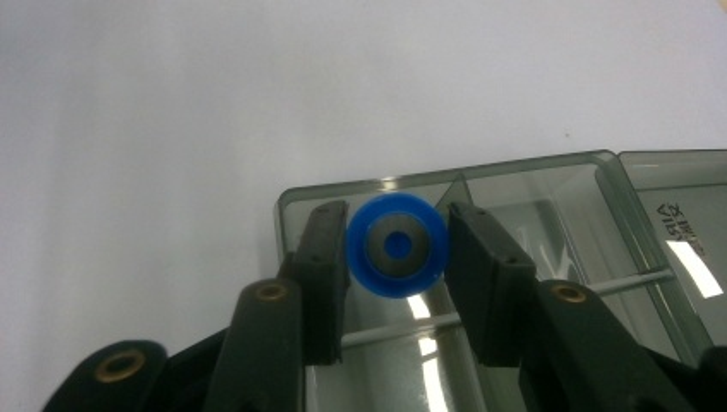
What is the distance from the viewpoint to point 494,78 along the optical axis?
212 millimetres

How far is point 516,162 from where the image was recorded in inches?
5.62

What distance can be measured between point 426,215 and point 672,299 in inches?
4.27

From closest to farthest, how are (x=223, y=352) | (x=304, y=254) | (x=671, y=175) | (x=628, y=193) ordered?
(x=223, y=352) < (x=304, y=254) < (x=628, y=193) < (x=671, y=175)

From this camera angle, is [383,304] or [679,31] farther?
[679,31]

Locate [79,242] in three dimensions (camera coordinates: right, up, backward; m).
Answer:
(-0.114, -0.015, -0.148)

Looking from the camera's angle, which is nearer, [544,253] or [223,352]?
[223,352]

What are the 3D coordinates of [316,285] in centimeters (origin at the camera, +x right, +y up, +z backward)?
(-0.9, -1.5, -7.2)

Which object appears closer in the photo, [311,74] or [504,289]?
[504,289]

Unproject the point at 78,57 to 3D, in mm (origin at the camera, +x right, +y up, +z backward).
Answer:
(-140, 73, -181)

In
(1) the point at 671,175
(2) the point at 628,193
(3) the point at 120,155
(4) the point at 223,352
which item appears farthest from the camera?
(1) the point at 671,175

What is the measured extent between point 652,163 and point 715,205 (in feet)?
0.14

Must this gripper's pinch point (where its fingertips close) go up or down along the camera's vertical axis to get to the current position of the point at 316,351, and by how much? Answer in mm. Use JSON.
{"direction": "down", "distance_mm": 22}

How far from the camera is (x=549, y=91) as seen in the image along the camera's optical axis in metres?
0.21

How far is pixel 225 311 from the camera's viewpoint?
0.14 meters

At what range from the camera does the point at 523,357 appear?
70 mm

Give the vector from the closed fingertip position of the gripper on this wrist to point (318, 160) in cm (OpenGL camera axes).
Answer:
(-3.0, 2.8, -6.4)

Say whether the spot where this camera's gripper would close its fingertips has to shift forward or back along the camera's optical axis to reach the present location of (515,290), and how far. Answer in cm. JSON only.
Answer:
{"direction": "back", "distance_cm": 4.2}

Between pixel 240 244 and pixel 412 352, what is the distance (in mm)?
82

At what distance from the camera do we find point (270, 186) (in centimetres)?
16.9

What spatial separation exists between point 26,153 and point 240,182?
0.300 ft

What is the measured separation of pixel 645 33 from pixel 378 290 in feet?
0.89

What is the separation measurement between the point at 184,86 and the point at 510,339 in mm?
182

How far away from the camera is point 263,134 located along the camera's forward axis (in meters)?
0.18

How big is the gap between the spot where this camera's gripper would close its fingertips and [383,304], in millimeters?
55

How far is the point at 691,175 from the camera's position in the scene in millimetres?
186

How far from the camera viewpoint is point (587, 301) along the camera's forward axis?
65 mm
